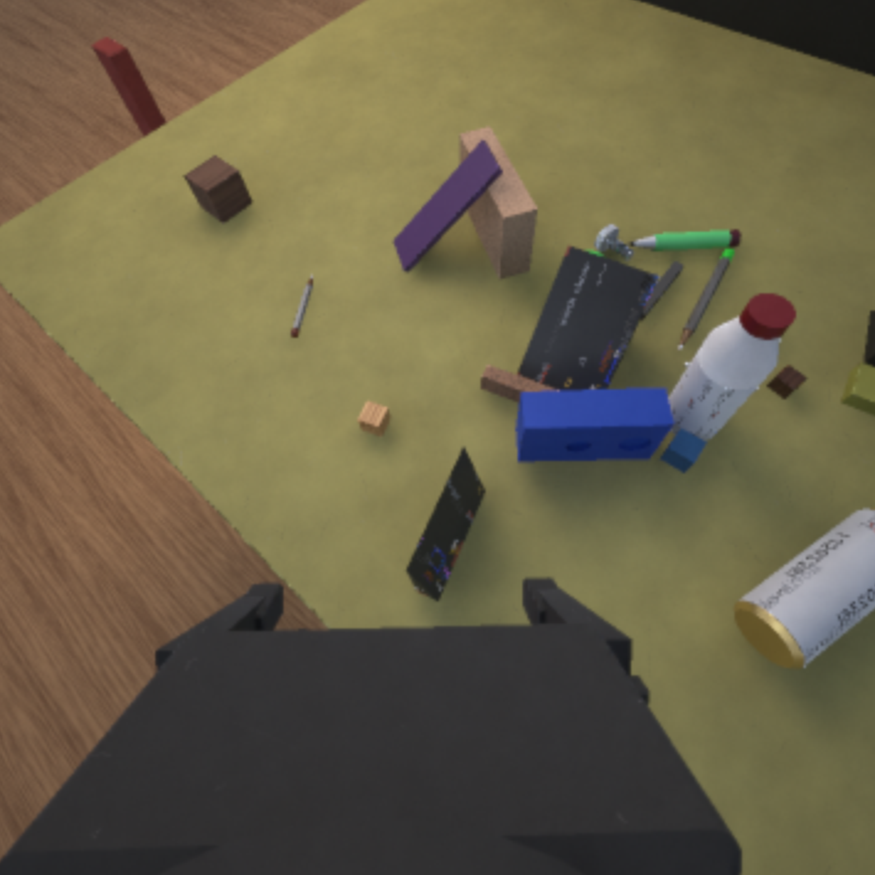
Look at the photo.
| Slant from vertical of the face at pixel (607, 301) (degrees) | 48 |
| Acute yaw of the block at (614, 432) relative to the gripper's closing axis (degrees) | 2 |
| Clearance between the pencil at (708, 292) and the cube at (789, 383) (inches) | 3.2 |
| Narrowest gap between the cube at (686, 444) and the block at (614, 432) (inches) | 0.3 |
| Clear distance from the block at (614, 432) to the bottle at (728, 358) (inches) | 0.8 |
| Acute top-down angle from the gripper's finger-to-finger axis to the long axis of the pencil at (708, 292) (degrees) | 56 |
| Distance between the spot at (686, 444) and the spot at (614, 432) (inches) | 2.9 |
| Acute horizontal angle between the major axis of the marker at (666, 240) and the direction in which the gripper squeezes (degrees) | 1 |
